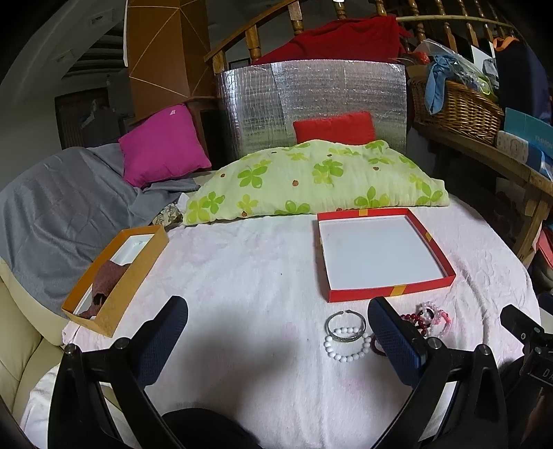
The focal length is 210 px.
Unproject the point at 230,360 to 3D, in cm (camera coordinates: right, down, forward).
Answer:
(-7.0, 18.8, 28.1)

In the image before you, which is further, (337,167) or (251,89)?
(251,89)

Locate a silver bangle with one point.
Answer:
[344,323]

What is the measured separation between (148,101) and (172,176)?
1.643 ft

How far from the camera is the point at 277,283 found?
40.3cm

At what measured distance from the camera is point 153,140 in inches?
28.72

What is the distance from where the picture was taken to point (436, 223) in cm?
48.7

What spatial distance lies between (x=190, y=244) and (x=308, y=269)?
0.338 metres

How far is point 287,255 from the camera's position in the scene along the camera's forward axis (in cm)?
46.8

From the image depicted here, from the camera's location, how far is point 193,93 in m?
0.797

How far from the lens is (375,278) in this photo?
1.192 feet

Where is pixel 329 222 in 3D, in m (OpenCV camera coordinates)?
(0.139, -0.037, 0.540)

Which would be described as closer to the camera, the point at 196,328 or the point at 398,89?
the point at 196,328

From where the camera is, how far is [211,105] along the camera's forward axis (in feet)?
3.135

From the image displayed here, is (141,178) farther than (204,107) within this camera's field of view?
No

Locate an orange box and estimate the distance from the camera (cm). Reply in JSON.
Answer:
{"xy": [115, 280], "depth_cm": 39.0}

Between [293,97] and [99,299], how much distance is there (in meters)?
1.143

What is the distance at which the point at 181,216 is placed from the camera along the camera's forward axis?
65.9 centimetres

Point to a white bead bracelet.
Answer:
(345,347)

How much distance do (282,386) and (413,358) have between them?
0.818 feet
